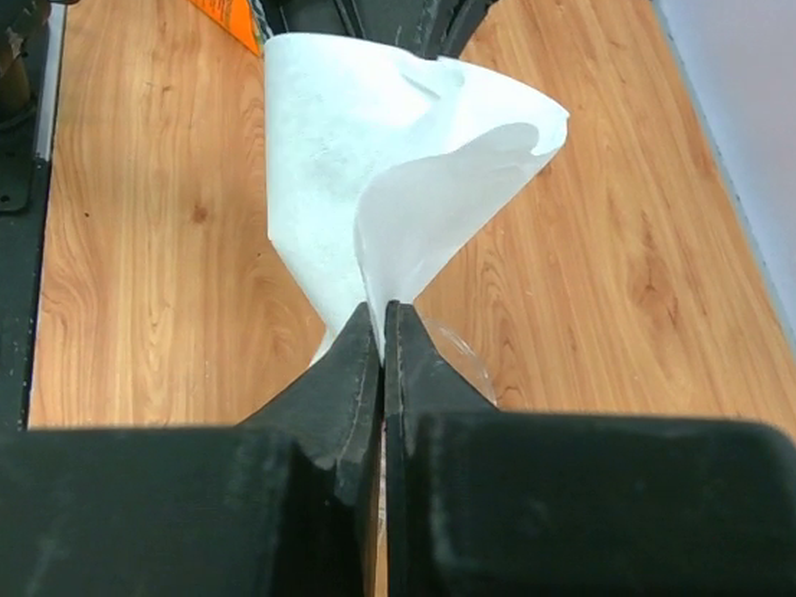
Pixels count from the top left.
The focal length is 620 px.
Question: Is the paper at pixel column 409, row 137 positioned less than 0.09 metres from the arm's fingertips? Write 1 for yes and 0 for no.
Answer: 1

